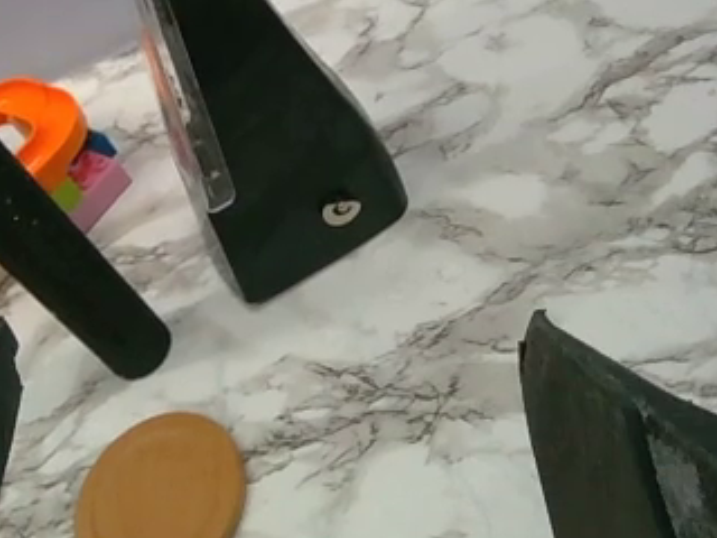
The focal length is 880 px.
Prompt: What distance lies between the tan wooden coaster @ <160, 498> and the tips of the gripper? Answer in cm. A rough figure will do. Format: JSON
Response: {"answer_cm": 30}

